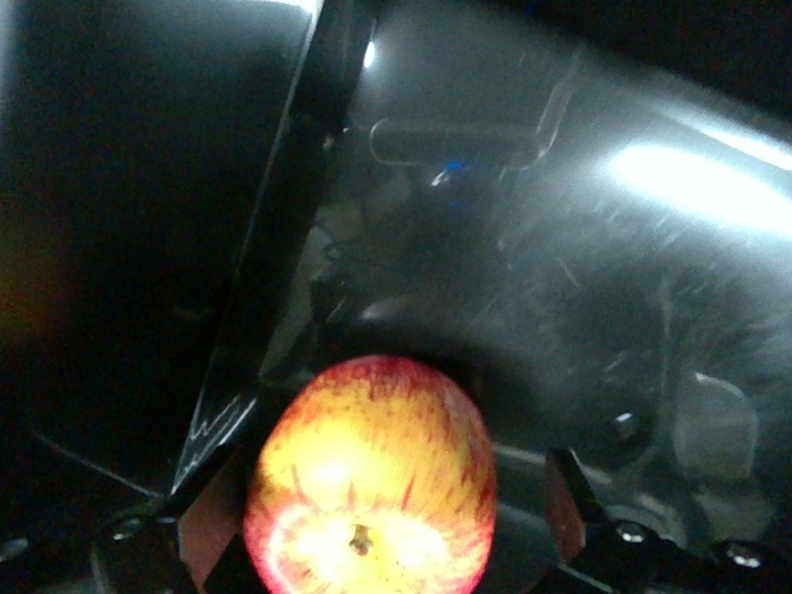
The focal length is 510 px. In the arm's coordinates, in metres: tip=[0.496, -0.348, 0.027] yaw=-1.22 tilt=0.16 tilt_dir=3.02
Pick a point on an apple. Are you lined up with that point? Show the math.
Apple: pixel (377, 475)
Spot straight below the gripper: (395, 475)
Error right in the image ≈ 0.000 m
Error up in the image ≈ 0.021 m
Image right, in the arm's axes = (cos(yaw), sin(yaw)) = (cos(-1.22), sin(-1.22)) = (0.344, -0.939)
Image up, in the arm's axes = (-sin(yaw), cos(yaw)) = (0.939, 0.344)
Move = error right × image right + error up × image up = 0.000 × (0.344, -0.939) + 0.021 × (0.939, 0.344) = (0.020, 0.007) m
New position = tip + move = (0.496, -0.348) + (0.020, 0.007) = (0.516, -0.341) m
Length of the move = √(0.020² + 0.007²) = 0.021 m
Lined up (within 0.02 m)? 0.021 ≥ 0.02, so no
